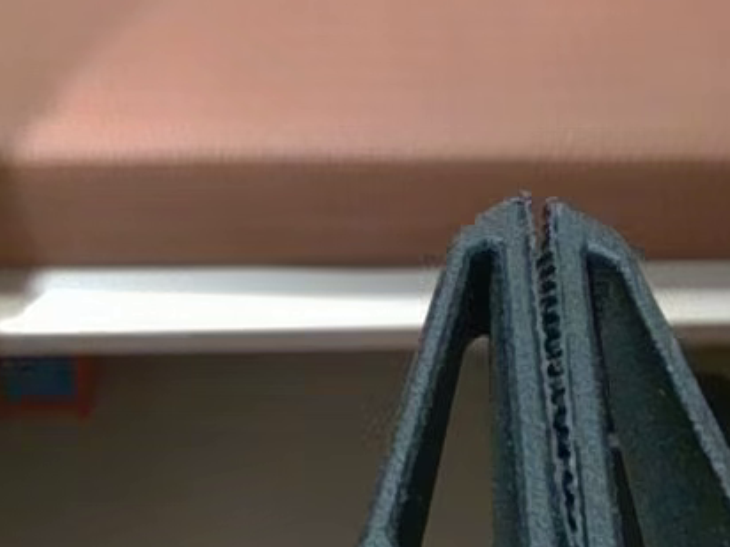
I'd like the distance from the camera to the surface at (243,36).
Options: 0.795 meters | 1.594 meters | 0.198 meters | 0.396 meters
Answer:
0.795 meters
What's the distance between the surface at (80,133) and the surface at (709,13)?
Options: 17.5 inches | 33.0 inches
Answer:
17.5 inches
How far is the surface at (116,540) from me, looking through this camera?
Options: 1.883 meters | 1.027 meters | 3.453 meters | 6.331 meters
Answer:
1.027 meters
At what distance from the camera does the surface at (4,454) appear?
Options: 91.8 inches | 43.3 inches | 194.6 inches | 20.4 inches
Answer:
43.3 inches
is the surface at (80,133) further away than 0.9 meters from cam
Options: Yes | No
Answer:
No
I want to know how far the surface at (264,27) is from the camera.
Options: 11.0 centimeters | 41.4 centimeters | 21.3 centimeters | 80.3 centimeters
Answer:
80.3 centimeters
